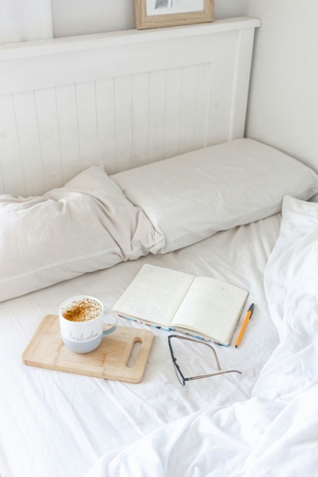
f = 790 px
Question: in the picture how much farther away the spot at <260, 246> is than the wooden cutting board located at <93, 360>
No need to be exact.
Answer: 1 ft

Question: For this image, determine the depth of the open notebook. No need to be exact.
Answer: 5 ft

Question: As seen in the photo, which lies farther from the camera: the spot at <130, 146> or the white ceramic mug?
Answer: the spot at <130, 146>

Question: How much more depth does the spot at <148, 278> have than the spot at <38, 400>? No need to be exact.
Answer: 1 ft

